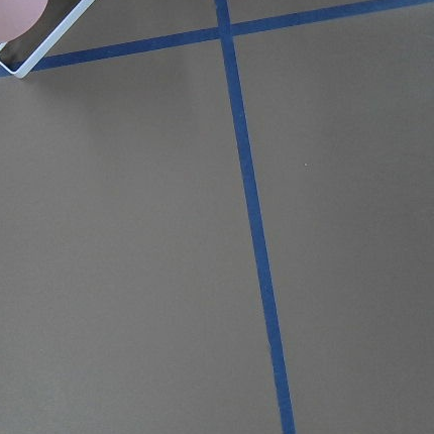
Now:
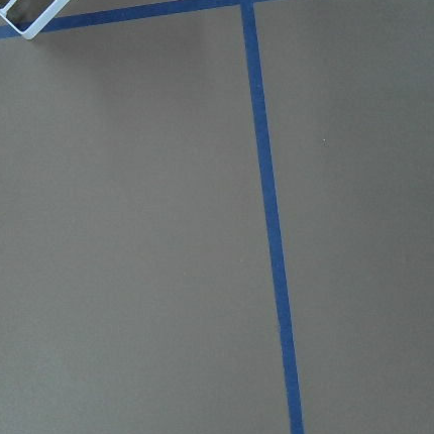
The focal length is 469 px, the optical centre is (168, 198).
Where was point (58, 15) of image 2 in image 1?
[47, 54]
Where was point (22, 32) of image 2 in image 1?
[14, 72]
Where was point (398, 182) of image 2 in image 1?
[379, 202]
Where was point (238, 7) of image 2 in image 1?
[218, 41]
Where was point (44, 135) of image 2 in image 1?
[38, 169]
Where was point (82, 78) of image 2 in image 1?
[72, 113]
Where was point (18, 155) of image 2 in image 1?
[13, 189]
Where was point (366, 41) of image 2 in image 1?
[342, 69]
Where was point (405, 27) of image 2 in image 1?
[378, 54]
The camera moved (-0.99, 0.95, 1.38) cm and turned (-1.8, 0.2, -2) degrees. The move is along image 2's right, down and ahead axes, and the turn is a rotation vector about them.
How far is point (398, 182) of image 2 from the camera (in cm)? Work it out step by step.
Same point in image 1: (379, 202)
Lens distortion: small
With the camera's turn undone = (379, 202) rotated by (1.8, -0.2, 2) degrees = (377, 195)
Parallax in x = 377 - 398 = -21 px
Pixels from centre = 377 - 168 = 209 px
Depth = (focal length * move right - pixels from centre * move ahead) / parallax = (469 * (-0.99) - 209 * 1.38) / (-21) = (-464.31 - 288.42) / (-21) = -752.73 / (-21) = 35.8 cm
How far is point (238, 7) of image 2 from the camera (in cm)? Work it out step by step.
Same point in image 1: (218, 41)
Lens distortion: small
With the camera's turn undone = (218, 41) rotated by (1.8, -0.2, 2) degrees = (223, 26)
Parallax in y = 26 - 7 = 19 px
Pixels from centre = 26 - 198 = -172 px
Depth = (focal length * move down - pixels from centre * move ahead) / parallax = (469 * 0.95 - (-172) * 1.38) / 19 = (445.55 - (-237.36)) / 19 = 682.91 / 19 = 35.9 cm
